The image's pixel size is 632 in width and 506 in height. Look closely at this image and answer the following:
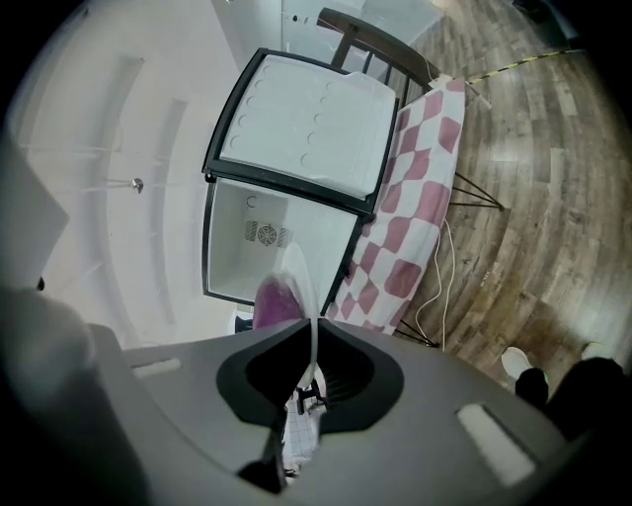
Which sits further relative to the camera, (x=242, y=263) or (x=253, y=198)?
(x=242, y=263)

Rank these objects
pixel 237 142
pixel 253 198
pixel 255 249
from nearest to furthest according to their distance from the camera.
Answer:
pixel 237 142 < pixel 253 198 < pixel 255 249

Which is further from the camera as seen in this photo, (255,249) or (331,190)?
(255,249)

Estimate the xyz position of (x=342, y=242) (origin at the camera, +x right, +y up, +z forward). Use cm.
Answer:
(8.4, 2.7, 49.3)

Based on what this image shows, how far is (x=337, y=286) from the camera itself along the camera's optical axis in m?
0.54

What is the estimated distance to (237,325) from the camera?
877mm

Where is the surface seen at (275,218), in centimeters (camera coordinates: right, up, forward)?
(-17.8, 13.5, 61.2)

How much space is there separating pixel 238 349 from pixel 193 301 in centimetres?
392.2

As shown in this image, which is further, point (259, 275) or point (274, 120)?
point (259, 275)

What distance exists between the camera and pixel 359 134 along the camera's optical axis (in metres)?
0.32

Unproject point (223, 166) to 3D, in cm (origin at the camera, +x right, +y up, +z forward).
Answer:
(-22.2, 20.0, 29.3)

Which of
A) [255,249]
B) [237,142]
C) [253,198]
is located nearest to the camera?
[237,142]

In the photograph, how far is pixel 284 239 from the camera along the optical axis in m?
0.65

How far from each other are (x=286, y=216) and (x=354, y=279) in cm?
37.2

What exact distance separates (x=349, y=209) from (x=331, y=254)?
20.6cm

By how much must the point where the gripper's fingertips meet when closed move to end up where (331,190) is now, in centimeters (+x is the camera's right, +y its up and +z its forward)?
(4.3, 20.6, 25.3)

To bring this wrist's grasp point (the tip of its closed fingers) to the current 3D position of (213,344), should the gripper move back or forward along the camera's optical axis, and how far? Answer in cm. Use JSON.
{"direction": "back", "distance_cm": 4.5}

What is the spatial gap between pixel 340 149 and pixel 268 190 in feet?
0.71

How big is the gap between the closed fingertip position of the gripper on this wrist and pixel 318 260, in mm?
595

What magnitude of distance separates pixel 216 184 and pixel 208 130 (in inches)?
152.26

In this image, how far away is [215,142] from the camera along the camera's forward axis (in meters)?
0.27

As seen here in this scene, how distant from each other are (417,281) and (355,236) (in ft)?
0.76

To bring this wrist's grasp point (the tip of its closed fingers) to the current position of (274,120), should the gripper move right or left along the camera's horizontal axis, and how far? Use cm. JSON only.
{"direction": "left", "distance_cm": 9.8}

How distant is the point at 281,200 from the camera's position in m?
0.59

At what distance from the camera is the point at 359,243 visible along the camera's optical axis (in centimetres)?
48.2

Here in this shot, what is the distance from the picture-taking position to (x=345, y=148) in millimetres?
329

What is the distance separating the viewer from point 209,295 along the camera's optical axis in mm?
458
